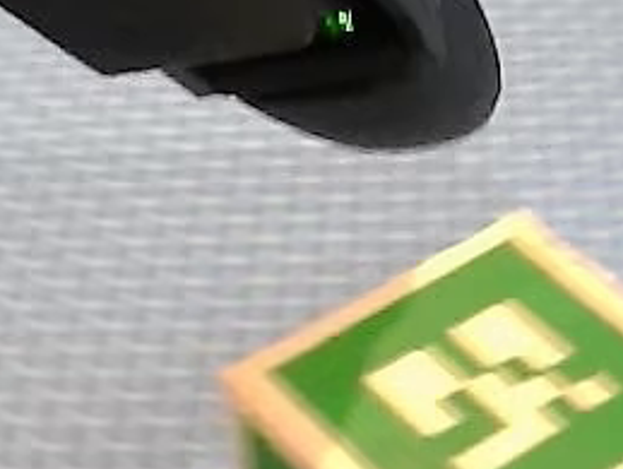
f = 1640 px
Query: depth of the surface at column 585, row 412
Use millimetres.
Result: 124 millimetres
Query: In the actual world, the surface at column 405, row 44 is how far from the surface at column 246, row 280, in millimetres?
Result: 64 millimetres
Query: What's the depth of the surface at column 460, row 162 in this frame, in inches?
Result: 8 inches
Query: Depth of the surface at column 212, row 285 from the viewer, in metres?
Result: 0.20 metres
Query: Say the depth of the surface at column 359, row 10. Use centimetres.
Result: 13 centimetres
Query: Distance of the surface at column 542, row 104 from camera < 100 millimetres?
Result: no
